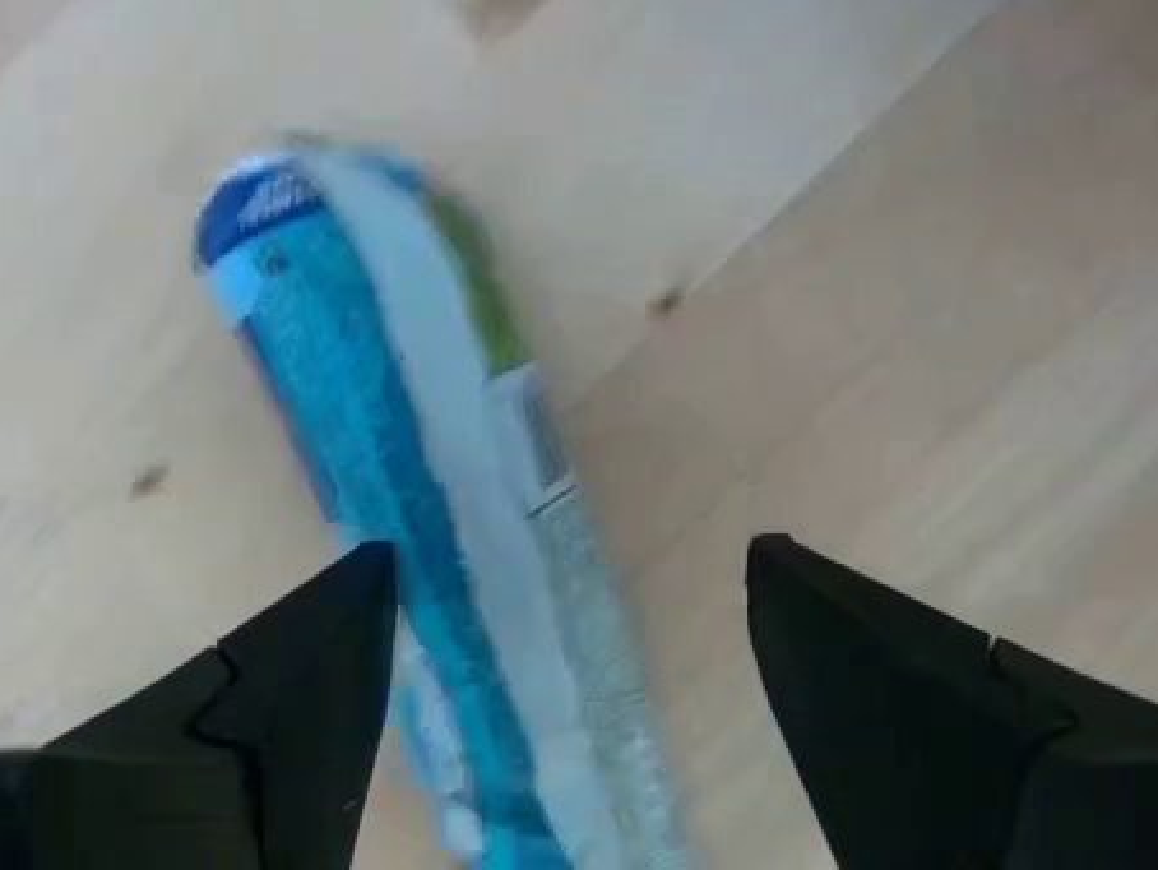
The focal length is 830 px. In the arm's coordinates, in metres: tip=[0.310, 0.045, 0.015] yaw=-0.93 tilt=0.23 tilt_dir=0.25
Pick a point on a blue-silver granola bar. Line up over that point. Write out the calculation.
Blue-silver granola bar: pixel (406, 463)
Where the gripper would land: (564, 562)
Gap right in the picture ≈ -0.021 m
Gap up in the picture ≈ 0.013 m
Picture right, in the arm's axes = (cos(yaw), sin(yaw)) = (cos(-0.93), sin(-0.93)) = (0.598, -0.802)
Picture up, in the arm's axes = (-sin(yaw), cos(yaw)) = (0.802, 0.598)
Move = gap right × picture right + gap up × picture up = -0.021 × (0.598, -0.802) + 0.013 × (0.802, 0.598) = (-0.002, 0.025) m
Target = tip + move = (0.310, 0.045) + (-0.002, 0.025) = (0.308, 0.070) m
Length of the move = √((-0.002)² + 0.025²) = 0.025 m
Lined up before moving (within 0.02 m)? 0.025 ≥ 0.02, so no
